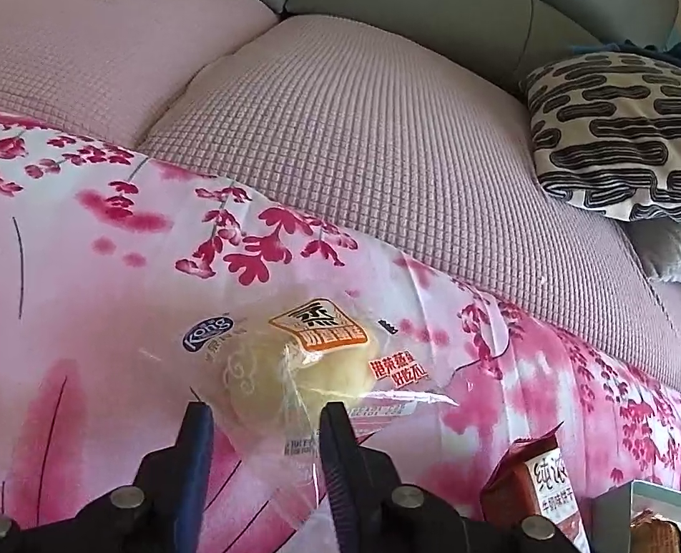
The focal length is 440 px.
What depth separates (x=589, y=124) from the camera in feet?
1.31

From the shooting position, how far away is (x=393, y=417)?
0.19 metres

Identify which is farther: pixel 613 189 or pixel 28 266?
pixel 613 189

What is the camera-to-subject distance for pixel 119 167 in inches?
8.67

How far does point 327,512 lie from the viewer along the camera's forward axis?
0.15 metres

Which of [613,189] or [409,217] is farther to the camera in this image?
[613,189]

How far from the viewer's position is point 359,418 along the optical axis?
17.6cm

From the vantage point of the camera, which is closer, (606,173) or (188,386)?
(188,386)

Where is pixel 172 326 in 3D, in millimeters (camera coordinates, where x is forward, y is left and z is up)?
(167, 67, -20)

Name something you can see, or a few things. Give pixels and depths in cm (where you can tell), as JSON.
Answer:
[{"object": "wrapped bun", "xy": [297, 377]}, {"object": "pink blanket", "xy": [50, 312], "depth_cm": 14.3}]

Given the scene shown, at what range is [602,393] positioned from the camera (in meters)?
0.26

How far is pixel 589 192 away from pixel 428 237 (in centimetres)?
22.4

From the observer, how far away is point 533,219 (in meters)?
0.36

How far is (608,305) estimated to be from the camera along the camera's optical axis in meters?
0.34

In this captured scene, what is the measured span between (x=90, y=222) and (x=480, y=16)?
2.405 ft

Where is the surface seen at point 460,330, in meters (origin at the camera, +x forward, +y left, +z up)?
(0.240, -0.068, -0.029)

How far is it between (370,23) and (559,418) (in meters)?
0.68

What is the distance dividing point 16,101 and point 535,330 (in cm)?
40.7
